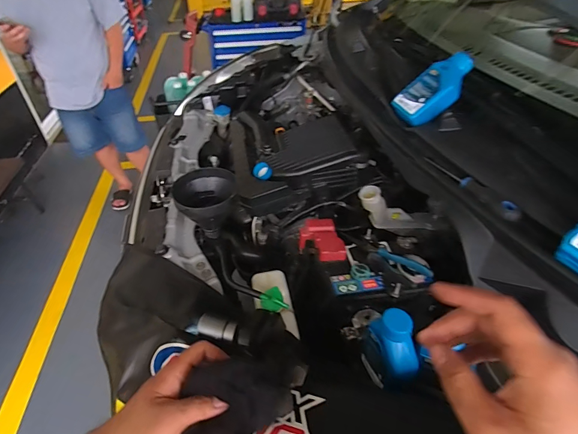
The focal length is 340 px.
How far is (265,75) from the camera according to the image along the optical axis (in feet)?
4.70

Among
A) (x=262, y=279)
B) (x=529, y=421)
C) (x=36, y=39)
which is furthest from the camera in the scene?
(x=36, y=39)

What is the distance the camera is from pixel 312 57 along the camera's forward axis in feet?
4.68

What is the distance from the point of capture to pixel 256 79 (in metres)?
1.42

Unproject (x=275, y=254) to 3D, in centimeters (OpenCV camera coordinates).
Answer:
(-3.6, 9.3, 85.3)

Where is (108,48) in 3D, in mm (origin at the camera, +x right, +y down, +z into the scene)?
(-1084, -1006, 1972)

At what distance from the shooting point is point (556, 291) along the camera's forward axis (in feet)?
1.62

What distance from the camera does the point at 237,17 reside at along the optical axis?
2550 millimetres

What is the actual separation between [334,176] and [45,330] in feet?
5.64

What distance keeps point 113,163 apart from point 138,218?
1887 mm

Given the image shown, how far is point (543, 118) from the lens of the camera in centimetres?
61.4

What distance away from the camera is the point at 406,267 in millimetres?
644

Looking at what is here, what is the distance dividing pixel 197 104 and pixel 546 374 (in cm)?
129.5

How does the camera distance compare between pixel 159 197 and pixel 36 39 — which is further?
pixel 36 39

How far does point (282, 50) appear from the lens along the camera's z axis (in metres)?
1.41

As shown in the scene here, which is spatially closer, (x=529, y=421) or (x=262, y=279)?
(x=529, y=421)

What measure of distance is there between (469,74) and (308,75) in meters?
0.79

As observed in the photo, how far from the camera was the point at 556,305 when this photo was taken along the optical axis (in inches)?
19.37

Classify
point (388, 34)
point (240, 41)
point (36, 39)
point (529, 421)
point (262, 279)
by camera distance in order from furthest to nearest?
1. point (240, 41)
2. point (36, 39)
3. point (388, 34)
4. point (262, 279)
5. point (529, 421)

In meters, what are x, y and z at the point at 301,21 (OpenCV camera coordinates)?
(0.078, -1.443, 2.562)

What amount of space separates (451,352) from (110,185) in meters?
2.80

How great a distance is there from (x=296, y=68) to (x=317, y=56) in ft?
0.34

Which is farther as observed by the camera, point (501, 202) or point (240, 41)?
point (240, 41)
